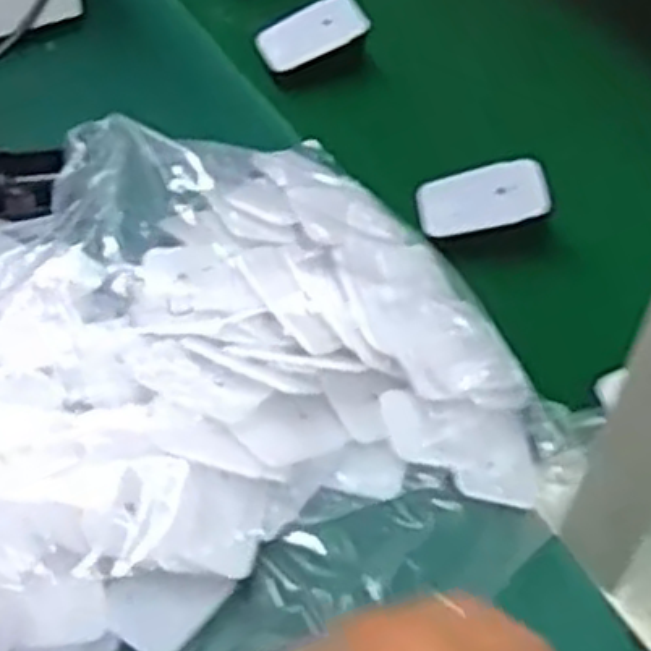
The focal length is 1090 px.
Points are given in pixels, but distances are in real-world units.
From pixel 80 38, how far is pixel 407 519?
42.5cm

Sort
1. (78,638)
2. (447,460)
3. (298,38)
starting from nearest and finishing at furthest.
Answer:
(78,638), (447,460), (298,38)

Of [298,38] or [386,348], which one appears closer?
[386,348]

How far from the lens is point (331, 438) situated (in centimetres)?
53.1

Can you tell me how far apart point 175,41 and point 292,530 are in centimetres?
39.3

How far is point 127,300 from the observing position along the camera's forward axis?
0.519 meters

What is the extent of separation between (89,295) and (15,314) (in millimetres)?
36

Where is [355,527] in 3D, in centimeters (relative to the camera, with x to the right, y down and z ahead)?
(1.4, 9.4, 52.0)

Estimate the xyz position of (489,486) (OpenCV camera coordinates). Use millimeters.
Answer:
(77, 75, 523)

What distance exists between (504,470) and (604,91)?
365mm

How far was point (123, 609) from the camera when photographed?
0.470 metres

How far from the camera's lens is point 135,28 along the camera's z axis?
75.4 cm

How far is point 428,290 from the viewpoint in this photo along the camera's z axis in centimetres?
58.3

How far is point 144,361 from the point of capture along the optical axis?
516 millimetres

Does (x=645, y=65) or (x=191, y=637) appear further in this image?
(x=645, y=65)

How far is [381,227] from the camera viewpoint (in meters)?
0.609

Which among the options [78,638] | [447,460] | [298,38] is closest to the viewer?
[78,638]

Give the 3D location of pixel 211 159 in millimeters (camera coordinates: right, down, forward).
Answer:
(-62, -90, 589)

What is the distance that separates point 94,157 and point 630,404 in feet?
0.992

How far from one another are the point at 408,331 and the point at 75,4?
1.207ft

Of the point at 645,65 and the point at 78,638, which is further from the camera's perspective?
the point at 645,65

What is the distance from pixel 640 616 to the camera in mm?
496

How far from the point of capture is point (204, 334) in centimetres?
53.3
